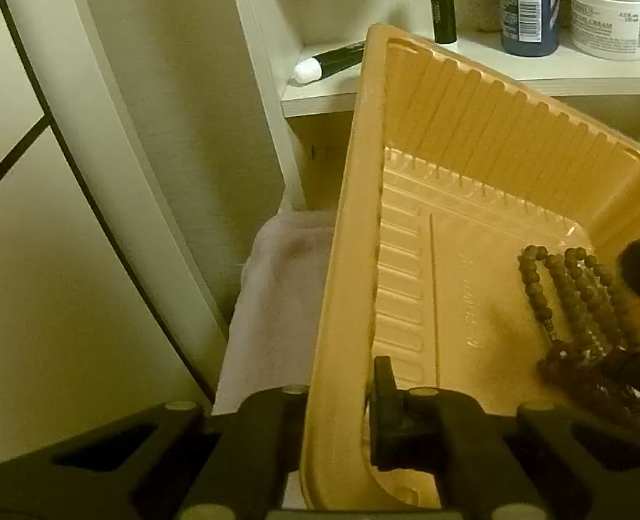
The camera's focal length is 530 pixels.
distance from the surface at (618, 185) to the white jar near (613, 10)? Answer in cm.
11.5
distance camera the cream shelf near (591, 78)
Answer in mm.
285
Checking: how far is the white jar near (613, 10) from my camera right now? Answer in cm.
27.0
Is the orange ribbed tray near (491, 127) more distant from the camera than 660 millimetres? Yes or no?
No.
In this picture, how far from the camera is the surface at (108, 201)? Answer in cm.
46.7
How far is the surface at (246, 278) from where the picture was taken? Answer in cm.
35.3
